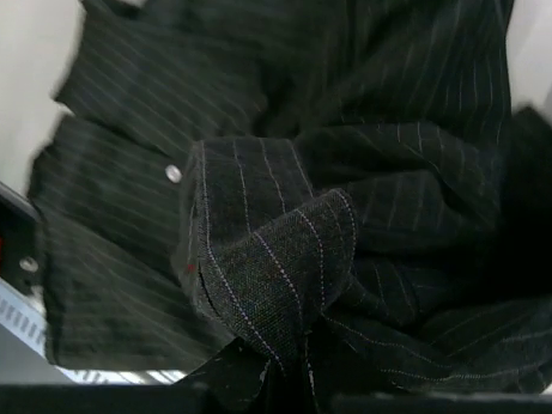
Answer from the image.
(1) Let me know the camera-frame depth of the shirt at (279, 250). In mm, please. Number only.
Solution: 100
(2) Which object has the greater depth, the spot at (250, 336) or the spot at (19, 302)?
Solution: spot at (19, 302)
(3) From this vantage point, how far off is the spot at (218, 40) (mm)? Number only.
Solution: 358
